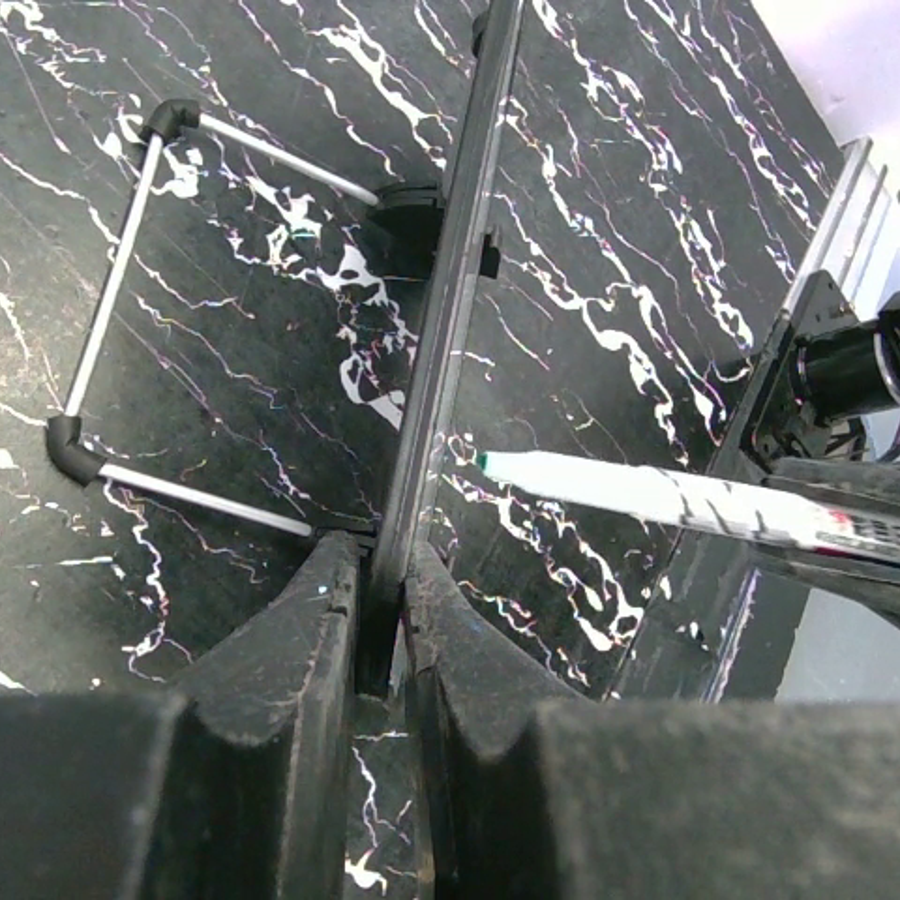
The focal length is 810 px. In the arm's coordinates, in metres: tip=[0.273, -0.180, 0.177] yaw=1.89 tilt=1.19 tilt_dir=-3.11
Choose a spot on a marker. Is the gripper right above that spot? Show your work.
Marker: at (754, 514)
Going straight down, the gripper lands at: (108, 595)
Error right in the image ≈ 0.055 m
Error up in the image ≈ 0.007 m
Image right, in the arm's axes = (cos(yaw), sin(yaw)) = (cos(1.89), sin(1.89)) = (-0.314, 0.949)
Image up, in the arm's axes = (-sin(yaw), cos(yaw)) = (-0.949, -0.314)
Move = error right × image right + error up × image up = 0.055 × (-0.314, 0.949) + 0.007 × (-0.949, -0.314) = (-0.024, 0.050) m
New position = tip + move = (0.273, -0.180) + (-0.024, 0.050) = (0.249, -0.130) m
Distance to move = √((-0.024)² + 0.050²) = 0.055 m
Lined up (within 0.02 m)? 0.055 ≥ 0.02, so no
